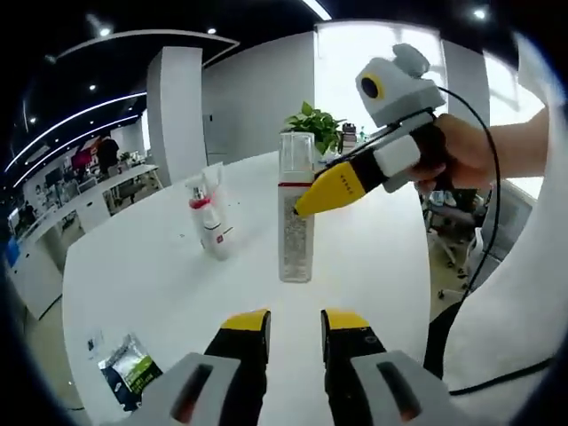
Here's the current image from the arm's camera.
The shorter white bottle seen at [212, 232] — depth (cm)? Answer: The shorter white bottle seen at [212, 232] sits about 33 centimeters away.
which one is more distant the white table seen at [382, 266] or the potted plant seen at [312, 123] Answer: The potted plant, I'd say.
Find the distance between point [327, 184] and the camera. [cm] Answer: About 12 centimeters.
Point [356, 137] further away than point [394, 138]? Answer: Yes
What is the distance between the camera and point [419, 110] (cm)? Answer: 11 centimeters or so.
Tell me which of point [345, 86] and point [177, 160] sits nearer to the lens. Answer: Point [345, 86], I think.
